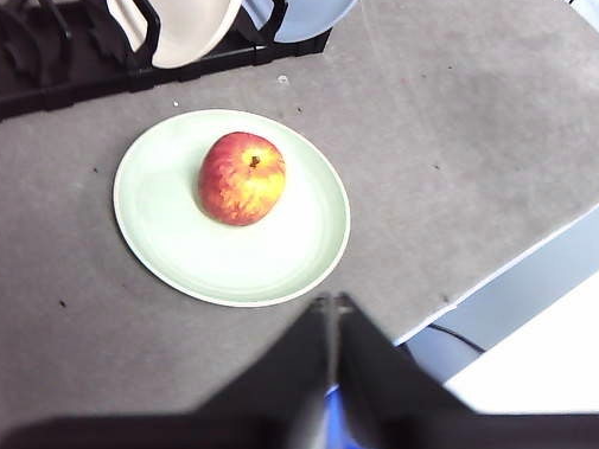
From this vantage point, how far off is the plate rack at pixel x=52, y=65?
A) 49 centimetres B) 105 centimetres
A) 49 centimetres
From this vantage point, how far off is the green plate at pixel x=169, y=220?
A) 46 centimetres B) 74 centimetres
A) 46 centimetres
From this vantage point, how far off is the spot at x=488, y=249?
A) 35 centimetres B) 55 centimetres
B) 55 centimetres
